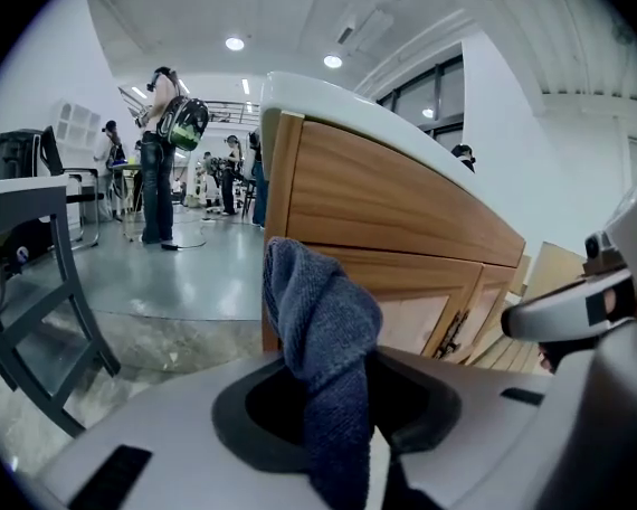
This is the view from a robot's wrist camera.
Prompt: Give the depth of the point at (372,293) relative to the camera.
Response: 13.7 centimetres

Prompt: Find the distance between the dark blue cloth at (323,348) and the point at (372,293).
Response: 8.3 centimetres

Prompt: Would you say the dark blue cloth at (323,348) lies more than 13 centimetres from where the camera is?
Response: no

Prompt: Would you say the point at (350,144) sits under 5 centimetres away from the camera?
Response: no

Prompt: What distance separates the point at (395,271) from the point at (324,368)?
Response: 10.1 centimetres

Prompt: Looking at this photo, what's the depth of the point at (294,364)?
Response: 7.0 centimetres

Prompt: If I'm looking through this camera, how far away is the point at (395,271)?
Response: 13.4 centimetres

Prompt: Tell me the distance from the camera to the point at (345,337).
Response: 7.0 centimetres

